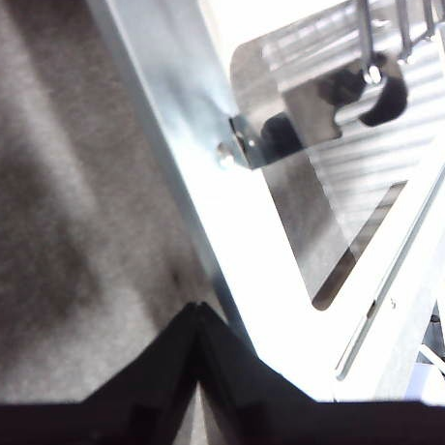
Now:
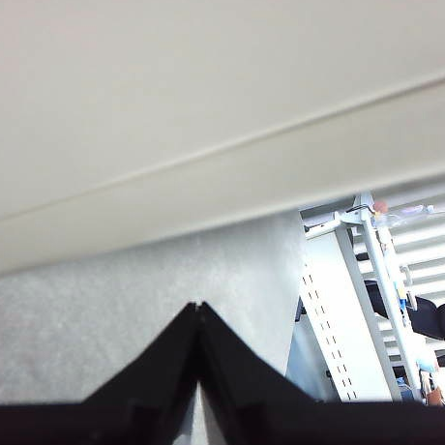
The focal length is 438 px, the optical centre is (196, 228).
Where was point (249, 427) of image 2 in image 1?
on the gripper
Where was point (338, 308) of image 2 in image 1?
out of view
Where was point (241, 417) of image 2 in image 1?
on the gripper
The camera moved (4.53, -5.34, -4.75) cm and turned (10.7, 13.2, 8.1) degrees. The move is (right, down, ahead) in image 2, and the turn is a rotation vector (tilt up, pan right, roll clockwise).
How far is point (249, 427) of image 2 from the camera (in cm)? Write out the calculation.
Match in image 1: it moves with the camera, so can't triangulate
Depth by eye ≈ 6.2 cm
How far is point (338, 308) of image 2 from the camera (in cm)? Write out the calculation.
Match in image 1: out of view, so can't triangulate
Depth by eye ≈ 211.1 cm
